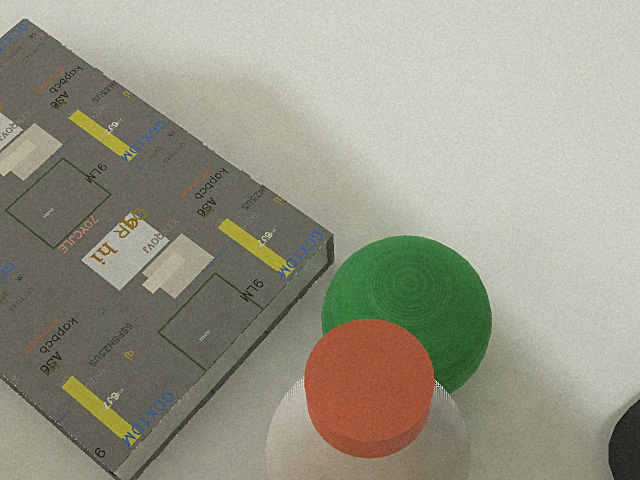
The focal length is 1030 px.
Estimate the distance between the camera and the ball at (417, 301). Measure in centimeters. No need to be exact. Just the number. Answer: 37
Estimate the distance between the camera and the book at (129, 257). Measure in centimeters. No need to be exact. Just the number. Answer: 43
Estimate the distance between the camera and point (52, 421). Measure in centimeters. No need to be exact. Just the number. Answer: 42
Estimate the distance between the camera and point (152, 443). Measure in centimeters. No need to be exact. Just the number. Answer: 41
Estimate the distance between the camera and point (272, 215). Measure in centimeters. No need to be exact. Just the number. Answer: 44
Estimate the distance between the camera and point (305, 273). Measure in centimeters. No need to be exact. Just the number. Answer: 44
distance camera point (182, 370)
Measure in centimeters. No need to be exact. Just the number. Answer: 41
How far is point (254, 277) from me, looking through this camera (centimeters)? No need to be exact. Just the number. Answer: 42
